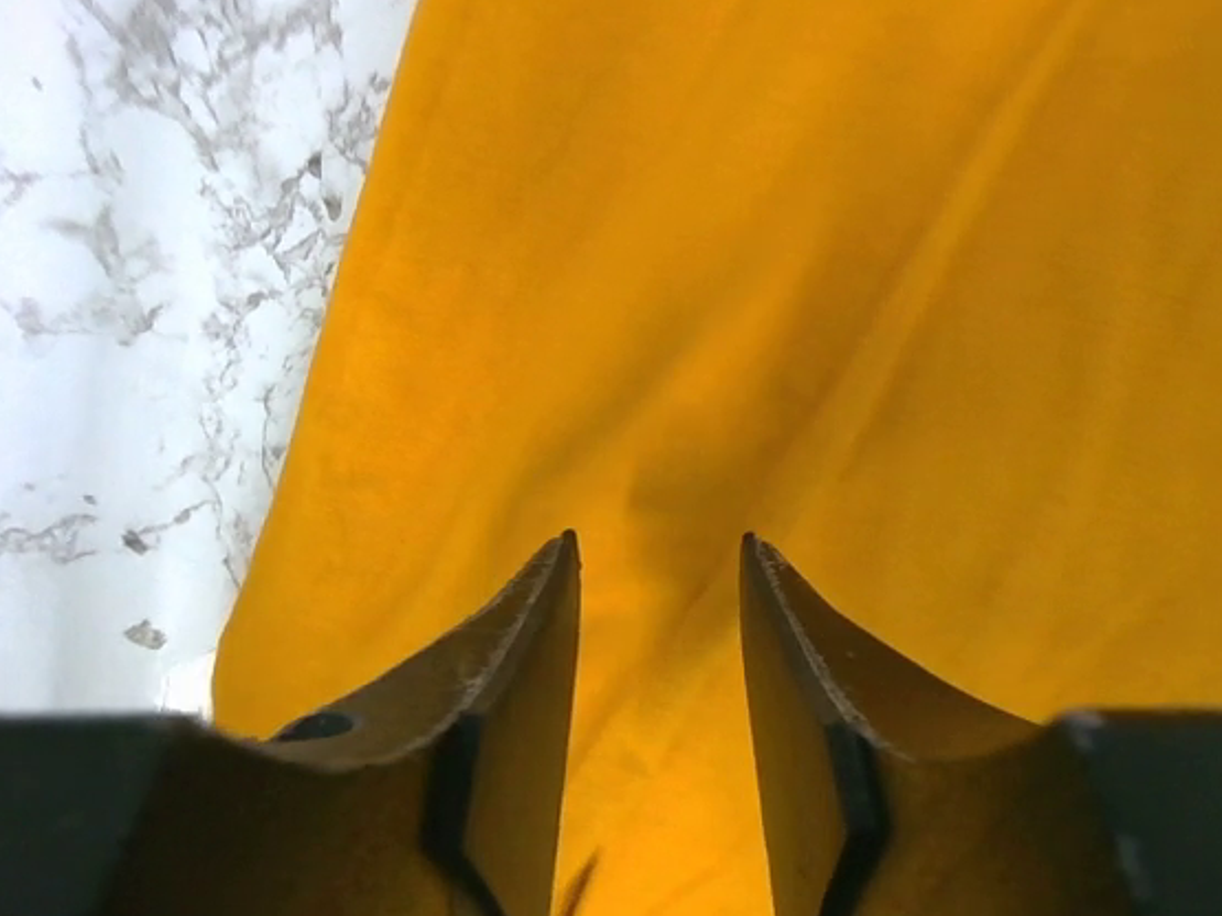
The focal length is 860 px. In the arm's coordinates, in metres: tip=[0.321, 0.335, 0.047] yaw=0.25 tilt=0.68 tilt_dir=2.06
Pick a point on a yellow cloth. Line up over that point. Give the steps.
Yellow cloth: at (921, 245)
Going straight down, the gripper lands at: (677, 528)
Gap right in the picture ≈ 0.043 m
Gap up in the picture ≈ 0.053 m
Picture right, in the arm's axes = (cos(yaw), sin(yaw)) = (cos(0.25), sin(0.25)) = (0.969, 0.247)
Picture up, in the arm's axes = (-sin(yaw), cos(yaw)) = (-0.247, 0.969)
Move = gap right · picture right + gap up · picture up = 0.043 · (0.969, 0.247) + 0.053 · (-0.247, 0.969) = (0.029, 0.062) m
Goal = tip + move = (0.321, 0.335) + (0.029, 0.062) = (0.350, 0.397) m
Length of the move = √(0.029² + 0.062²) = 0.068 m
Lined up before the move (within 0.02 m)? 0.068 ≥ 0.02, so no
